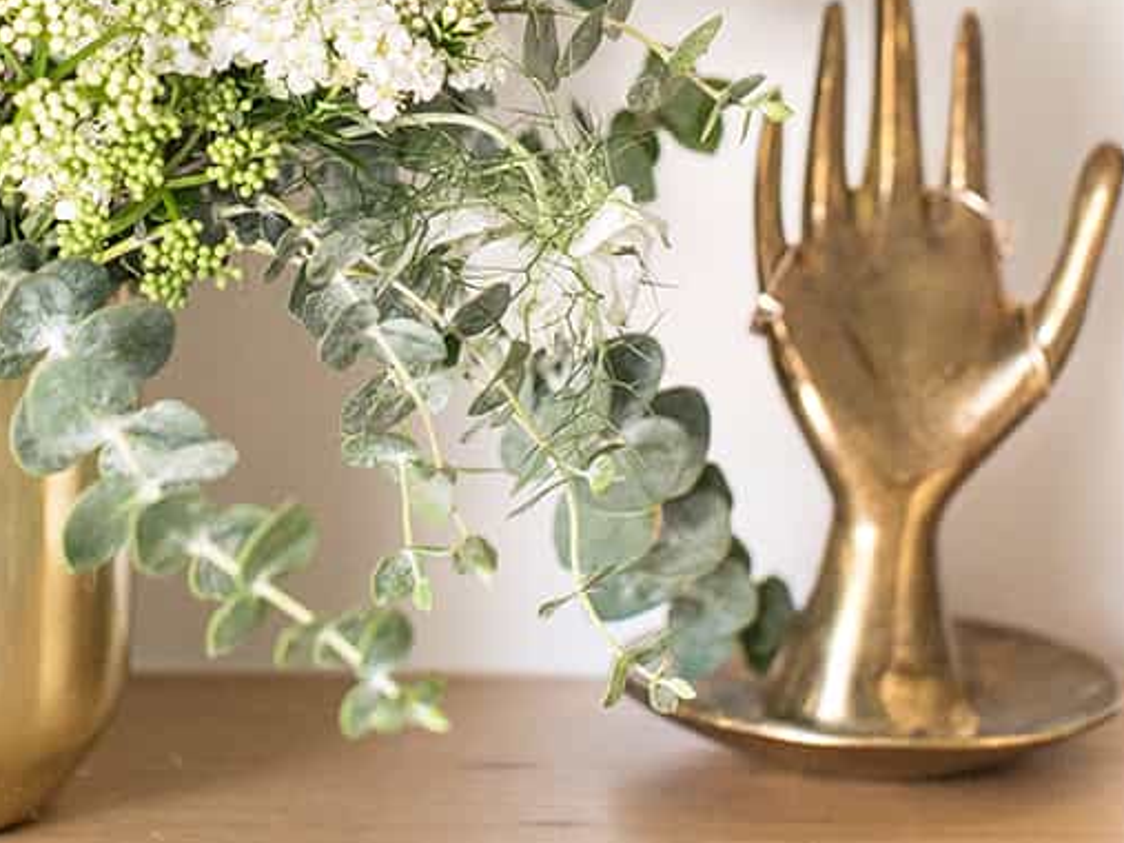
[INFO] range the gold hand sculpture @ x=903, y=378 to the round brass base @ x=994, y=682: 89 millimetres
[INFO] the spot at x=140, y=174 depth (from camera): 907 millimetres
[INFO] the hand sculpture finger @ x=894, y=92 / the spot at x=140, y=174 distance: 254 millimetres
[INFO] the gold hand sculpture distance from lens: 1054 millimetres
